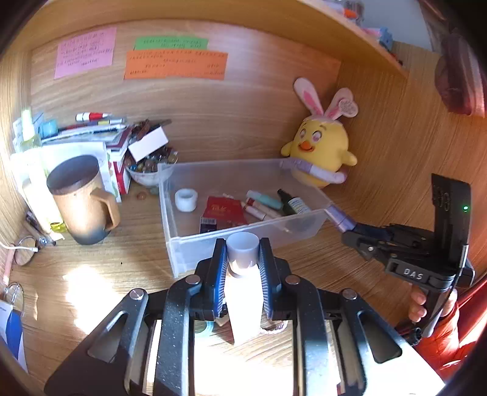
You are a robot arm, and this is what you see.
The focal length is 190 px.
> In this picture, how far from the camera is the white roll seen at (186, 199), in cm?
Looks like 29.8 cm.
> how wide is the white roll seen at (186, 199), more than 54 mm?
no
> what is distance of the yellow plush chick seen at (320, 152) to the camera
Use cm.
It's 38.0 cm away.
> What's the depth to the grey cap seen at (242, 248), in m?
It's 0.107 m away.
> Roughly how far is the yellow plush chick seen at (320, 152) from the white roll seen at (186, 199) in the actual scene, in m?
Close to 0.295 m.
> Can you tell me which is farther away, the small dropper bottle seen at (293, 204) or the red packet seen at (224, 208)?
The small dropper bottle is farther.
